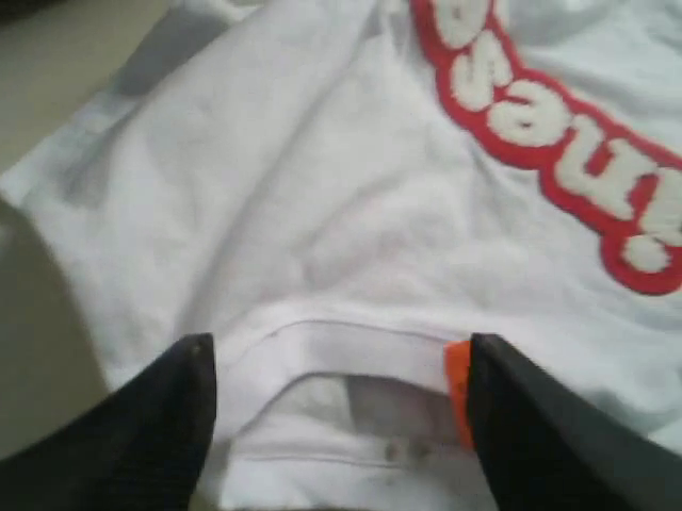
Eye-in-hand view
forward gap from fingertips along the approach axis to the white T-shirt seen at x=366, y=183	13.0cm
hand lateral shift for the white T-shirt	1.1cm right
